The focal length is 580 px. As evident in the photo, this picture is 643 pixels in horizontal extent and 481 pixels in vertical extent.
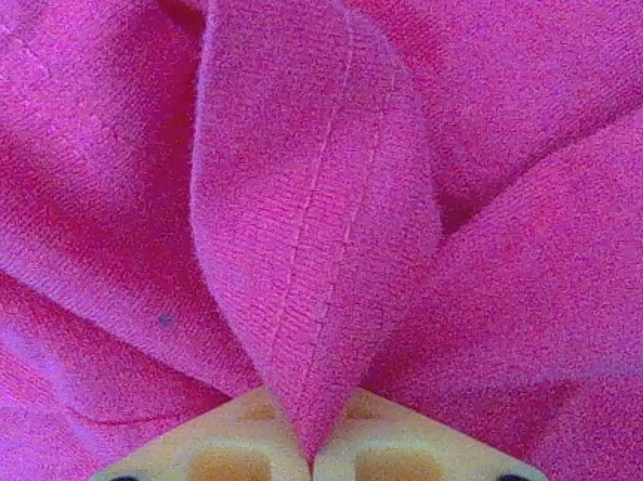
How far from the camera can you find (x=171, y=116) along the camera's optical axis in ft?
0.322

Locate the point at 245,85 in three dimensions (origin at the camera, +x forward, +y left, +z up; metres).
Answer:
(0.078, 0.010, 0.021)

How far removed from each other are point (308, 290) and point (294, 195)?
0.044 ft

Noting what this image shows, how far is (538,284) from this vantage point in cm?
9.5

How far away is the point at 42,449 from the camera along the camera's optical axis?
12.3cm

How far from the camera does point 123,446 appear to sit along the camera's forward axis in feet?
0.362

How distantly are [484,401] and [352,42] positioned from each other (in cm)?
6.6

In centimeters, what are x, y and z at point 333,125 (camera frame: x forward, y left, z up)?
(8.2, -0.2, 1.7)

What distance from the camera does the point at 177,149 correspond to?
3.94 inches

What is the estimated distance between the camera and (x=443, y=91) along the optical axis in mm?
97

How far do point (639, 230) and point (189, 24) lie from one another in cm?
8.2

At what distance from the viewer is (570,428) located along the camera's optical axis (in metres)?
0.105

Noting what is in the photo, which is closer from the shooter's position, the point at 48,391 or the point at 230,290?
the point at 230,290

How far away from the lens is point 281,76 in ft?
0.260

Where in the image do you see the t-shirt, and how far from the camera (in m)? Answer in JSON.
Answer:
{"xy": [309, 216], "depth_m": 0.081}

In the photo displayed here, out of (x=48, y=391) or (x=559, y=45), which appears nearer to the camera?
(x=559, y=45)

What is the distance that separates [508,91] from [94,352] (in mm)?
85
